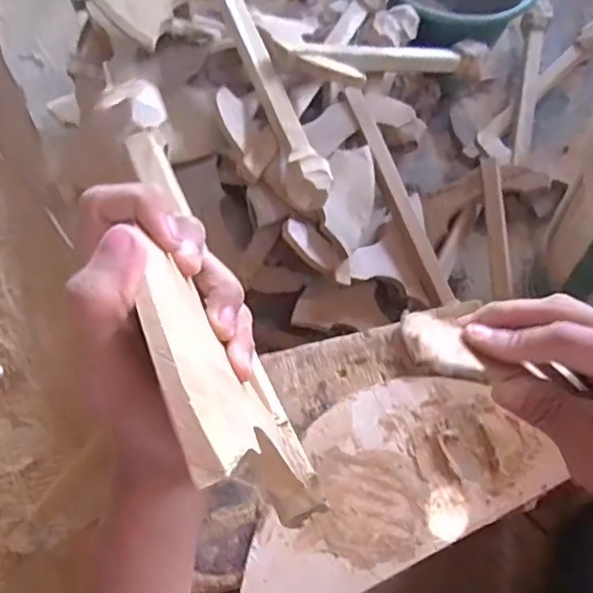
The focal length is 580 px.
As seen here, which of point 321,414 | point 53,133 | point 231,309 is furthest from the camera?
point 53,133

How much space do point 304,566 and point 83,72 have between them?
73.1cm

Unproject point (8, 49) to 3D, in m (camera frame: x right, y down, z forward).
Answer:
(-0.543, -0.460, 1.178)

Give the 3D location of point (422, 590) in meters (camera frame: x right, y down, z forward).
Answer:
(0.162, 0.377, 0.693)

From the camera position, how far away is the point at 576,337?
10.70 inches

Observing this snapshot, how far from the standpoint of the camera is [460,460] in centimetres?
57.4

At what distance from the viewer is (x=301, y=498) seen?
299mm

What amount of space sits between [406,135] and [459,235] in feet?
0.556

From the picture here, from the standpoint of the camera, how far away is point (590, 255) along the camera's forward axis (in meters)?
0.669

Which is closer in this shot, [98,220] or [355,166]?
[98,220]

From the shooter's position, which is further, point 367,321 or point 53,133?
point 53,133

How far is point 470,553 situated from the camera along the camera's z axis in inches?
29.45

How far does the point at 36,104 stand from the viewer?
110.0 cm

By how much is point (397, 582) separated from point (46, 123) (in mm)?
954

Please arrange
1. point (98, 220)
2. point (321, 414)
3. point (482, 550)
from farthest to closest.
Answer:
1. point (482, 550)
2. point (321, 414)
3. point (98, 220)

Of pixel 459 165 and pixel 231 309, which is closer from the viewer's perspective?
pixel 231 309

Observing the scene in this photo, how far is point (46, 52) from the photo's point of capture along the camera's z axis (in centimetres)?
116.1

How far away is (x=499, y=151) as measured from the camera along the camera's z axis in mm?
961

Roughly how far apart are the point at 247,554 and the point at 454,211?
60.9cm

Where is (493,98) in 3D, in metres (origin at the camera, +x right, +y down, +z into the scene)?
(0.360, -0.353, 1.082)

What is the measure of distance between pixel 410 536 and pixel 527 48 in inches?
34.77

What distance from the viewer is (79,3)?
0.798 m

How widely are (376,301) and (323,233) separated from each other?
16.4cm
